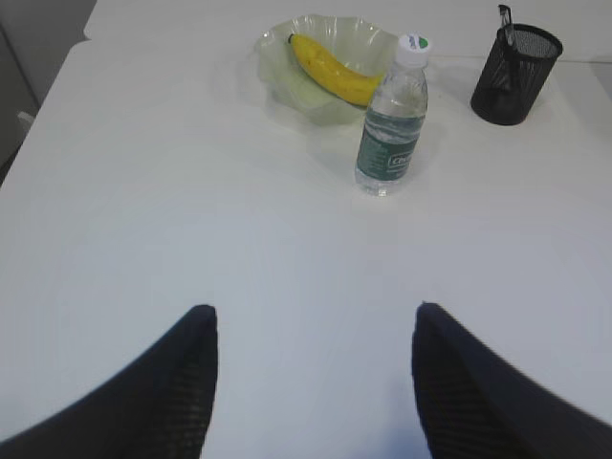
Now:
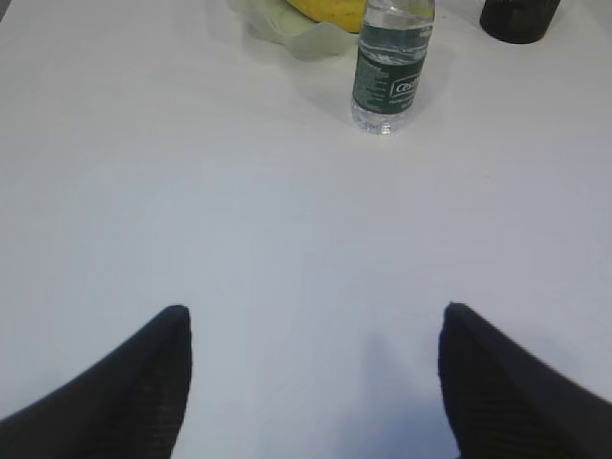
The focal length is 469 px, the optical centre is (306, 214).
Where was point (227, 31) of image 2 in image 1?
[253, 95]
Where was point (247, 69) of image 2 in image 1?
[268, 130]
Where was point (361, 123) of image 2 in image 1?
[362, 185]
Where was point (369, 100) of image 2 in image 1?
[370, 168]
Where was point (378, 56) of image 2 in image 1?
[379, 135]
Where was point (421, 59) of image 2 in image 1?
[414, 140]
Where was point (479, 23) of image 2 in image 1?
[470, 104]
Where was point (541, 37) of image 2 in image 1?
[523, 121]
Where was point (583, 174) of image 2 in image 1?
[548, 244]
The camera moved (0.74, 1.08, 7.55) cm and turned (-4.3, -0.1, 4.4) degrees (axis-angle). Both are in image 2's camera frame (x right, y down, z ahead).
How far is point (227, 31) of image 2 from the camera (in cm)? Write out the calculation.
Match in image 1: (253, 95)
Lens distortion: small
With the camera's turn undone = (253, 95) rotated by (4.3, 0.1, -4.4) degrees = (242, 61)
Shift in y = 61 - 31 = 30 px
Pixels from centre = 61 - 214 = -153 px
Depth = (focal length * move down - pixels from centre * move ahead) / shift = (469 * 1.08 - (-153) * 7.55) / 30 = (506.52 - (-1155.15)) / 30 = 1661.67 / 30 = 55.4 cm
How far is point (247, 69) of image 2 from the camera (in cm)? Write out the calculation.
Match in image 1: (268, 130)
Lens distortion: small
With the camera's turn undone = (268, 130) rotated by (4.3, 0.1, -4.4) degrees = (260, 96)
Shift in y = 96 - 69 = 27 px
Pixels from centre = 96 - 214 = -118 px
Depth = (focal length * move down - pixels from centre * move ahead) / shift = (469 * 1.08 - (-118) * 7.55) / 27 = (506.52 - (-890.9)) / 27 = 1397.42 / 27 = 51.8 cm
